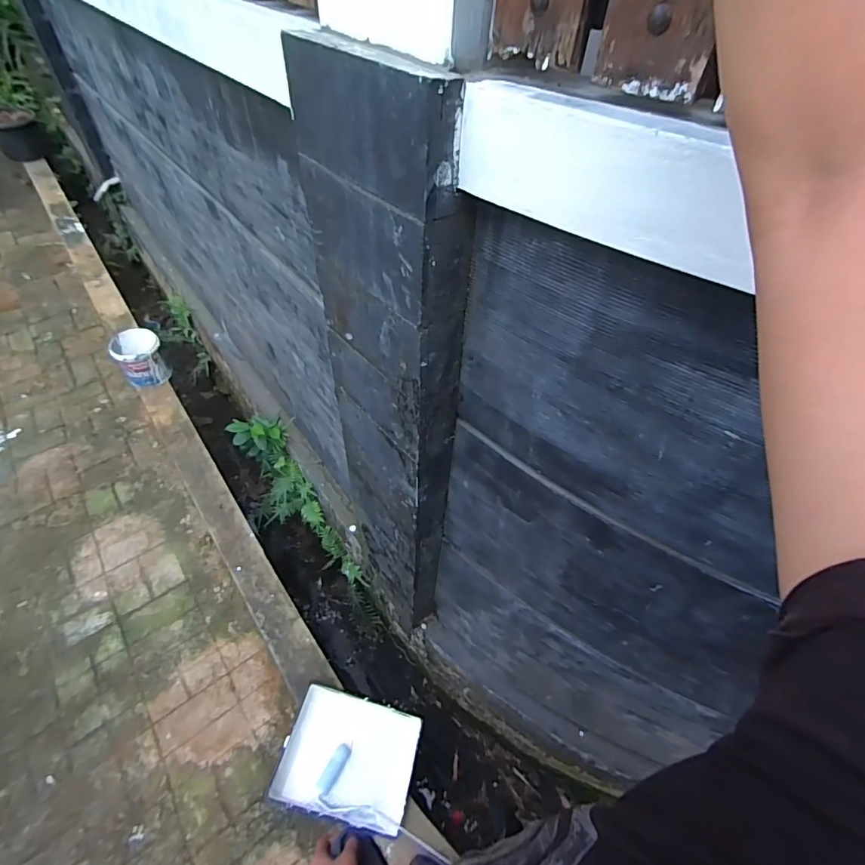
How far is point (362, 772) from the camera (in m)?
1.22
